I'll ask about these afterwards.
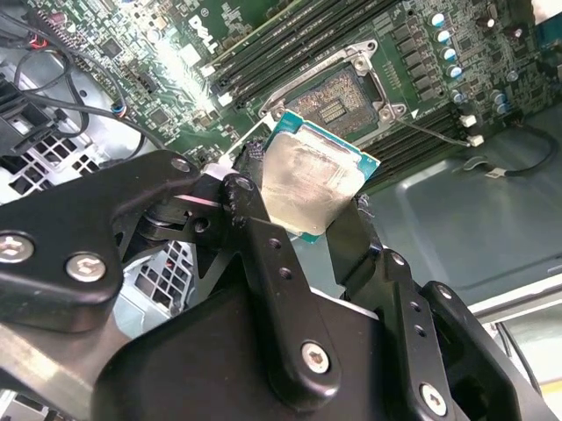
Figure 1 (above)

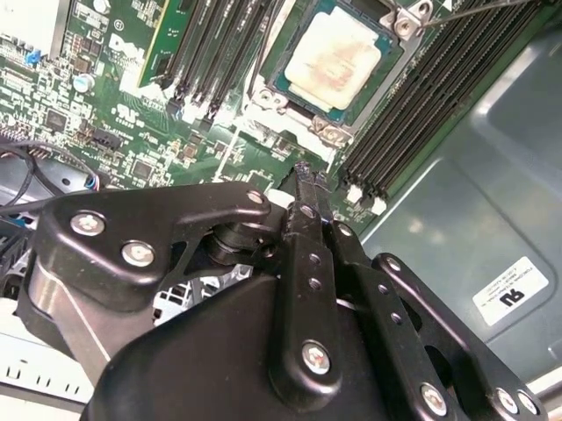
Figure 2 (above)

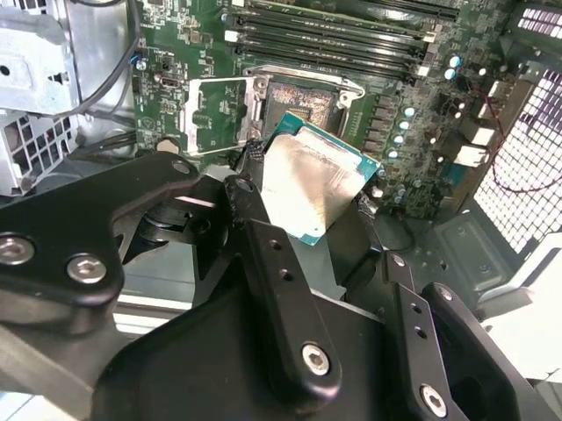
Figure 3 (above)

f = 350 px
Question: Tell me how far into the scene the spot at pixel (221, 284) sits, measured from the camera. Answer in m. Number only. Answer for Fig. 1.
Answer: 0.095

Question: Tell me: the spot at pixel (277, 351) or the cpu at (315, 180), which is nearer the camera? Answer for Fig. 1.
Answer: spot at pixel (277, 351)

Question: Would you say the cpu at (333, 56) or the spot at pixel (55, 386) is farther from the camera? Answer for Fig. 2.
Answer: spot at pixel (55, 386)

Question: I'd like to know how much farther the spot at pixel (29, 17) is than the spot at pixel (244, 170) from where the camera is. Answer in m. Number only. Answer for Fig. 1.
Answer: 0.104

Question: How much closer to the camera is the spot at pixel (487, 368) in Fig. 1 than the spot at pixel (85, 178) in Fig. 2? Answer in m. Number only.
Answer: 0.164

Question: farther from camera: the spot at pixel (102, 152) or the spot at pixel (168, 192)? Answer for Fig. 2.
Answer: spot at pixel (102, 152)

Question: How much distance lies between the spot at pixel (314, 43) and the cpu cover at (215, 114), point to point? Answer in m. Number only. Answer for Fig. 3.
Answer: 0.102

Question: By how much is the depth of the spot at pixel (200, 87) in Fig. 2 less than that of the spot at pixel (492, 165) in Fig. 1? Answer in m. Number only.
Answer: 0.069

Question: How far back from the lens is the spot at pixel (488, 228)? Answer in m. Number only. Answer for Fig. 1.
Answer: 0.235

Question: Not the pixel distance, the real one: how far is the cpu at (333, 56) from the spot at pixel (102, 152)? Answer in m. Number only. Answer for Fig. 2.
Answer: 0.158

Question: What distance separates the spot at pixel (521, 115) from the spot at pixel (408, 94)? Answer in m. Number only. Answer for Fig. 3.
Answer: 0.085

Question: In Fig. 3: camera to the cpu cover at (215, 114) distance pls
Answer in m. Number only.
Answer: 0.306

